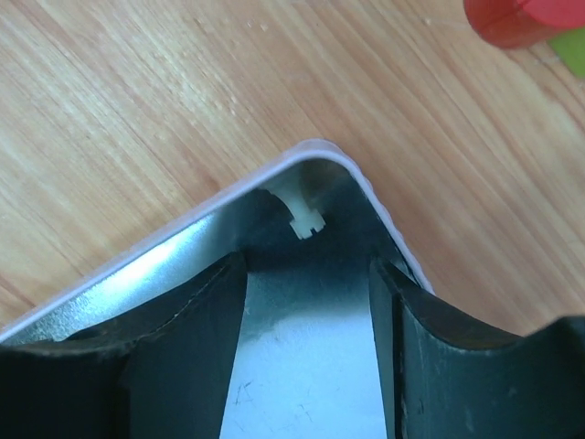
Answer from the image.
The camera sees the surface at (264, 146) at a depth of 6 in.
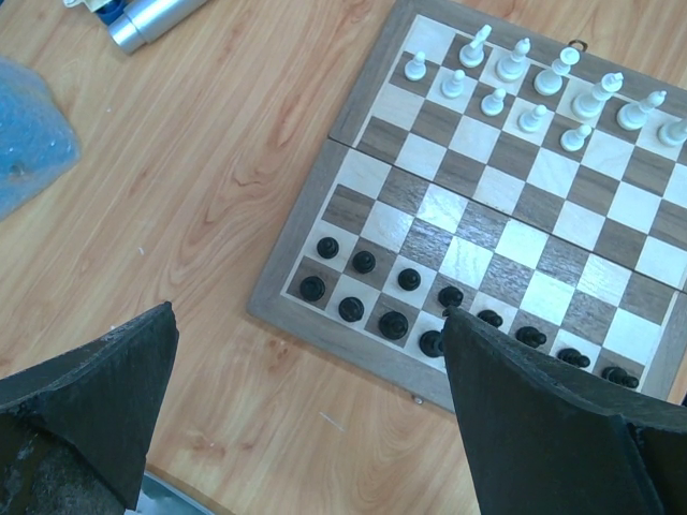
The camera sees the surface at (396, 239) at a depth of 13 in.
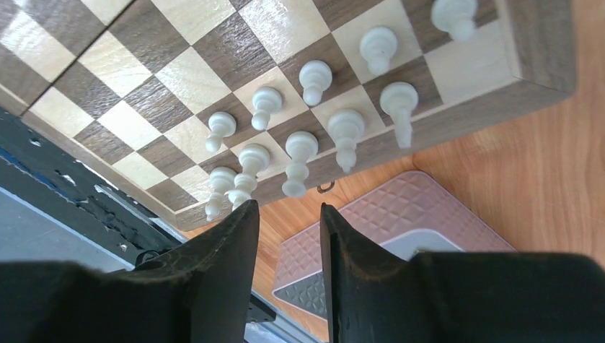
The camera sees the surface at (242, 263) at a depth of 4 in.
